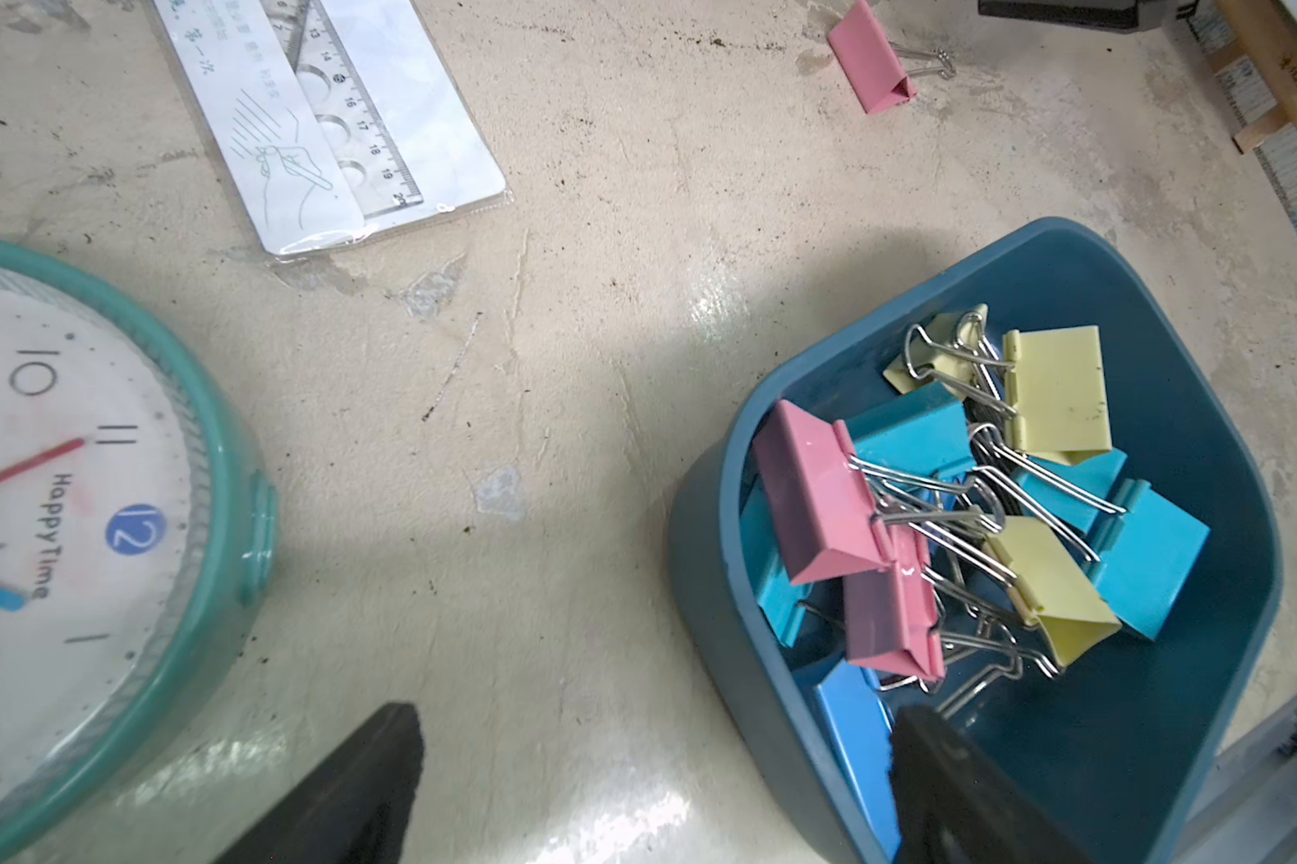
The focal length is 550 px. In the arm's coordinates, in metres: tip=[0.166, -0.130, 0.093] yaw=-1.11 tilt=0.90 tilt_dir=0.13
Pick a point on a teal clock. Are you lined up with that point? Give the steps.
Teal clock: pixel (28, 537)
Going straight down, the gripper lands at: (575, 698)
Error right in the picture ≈ -0.115 m
Error up in the picture ≈ 0.031 m
Picture right, in the arm's axes = (cos(yaw), sin(yaw)) = (cos(-1.11), sin(-1.11)) = (0.445, -0.896)
Picture up, in the arm's axes = (-sin(yaw), cos(yaw)) = (0.896, 0.445)
Move = error right · picture right + error up · picture up = -0.115 · (0.445, -0.896) + 0.031 · (0.896, 0.445) = (-0.023, 0.117) m
Goal = tip + move = (0.166, -0.130) + (-0.023, 0.117) = (0.143, -0.013) m
Distance to move = √((-0.023)² + 0.117²) = 0.119 m
Lined up (within 0.02 m)? 0.119 ≥ 0.02, so no
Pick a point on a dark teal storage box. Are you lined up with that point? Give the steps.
Dark teal storage box: pixel (1137, 710)
Going straight down, the gripper lands at: (575, 698)
Error right in the picture ≈ 0.191 m
Error up in the picture ≈ -0.007 m
Picture right, in the arm's axes = (cos(yaw), sin(yaw)) = (cos(-1.11), sin(-1.11)) = (0.445, -0.896)
Picture up, in the arm's axes = (-sin(yaw), cos(yaw)) = (0.896, 0.445)
Move = error right · picture right + error up · picture up = 0.191 · (0.445, -0.896) + (-0.007) · (0.896, 0.445) = (0.079, -0.174) m
Goal = tip + move = (0.166, -0.130) + (0.079, -0.174) = (0.245, -0.304) m
Distance to move = √(0.079² + (-0.174)²) = 0.191 m
Lined up (within 0.02 m)? 0.191 ≥ 0.02, so no
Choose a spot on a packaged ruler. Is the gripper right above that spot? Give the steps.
Packaged ruler: pixel (307, 85)
Going straight down, the gripper lands at: (575, 698)
Error right in the picture ≈ -0.100 m
Error up in the picture ≈ 0.171 m
Picture right, in the arm's axes = (cos(yaw), sin(yaw)) = (cos(-1.11), sin(-1.11)) = (0.445, -0.896)
Picture up, in the arm's axes = (-sin(yaw), cos(yaw)) = (0.896, 0.445)
Move = error right · picture right + error up · picture up = -0.100 · (0.445, -0.896) + 0.171 · (0.896, 0.445) = (0.109, 0.166) m
Goal = tip + move = (0.166, -0.130) + (0.109, 0.166) = (0.275, 0.036) m
Distance to move = √(0.109² + 0.166²) = 0.199 m
Lined up (within 0.02 m)? 0.199 ≥ 0.02, so no
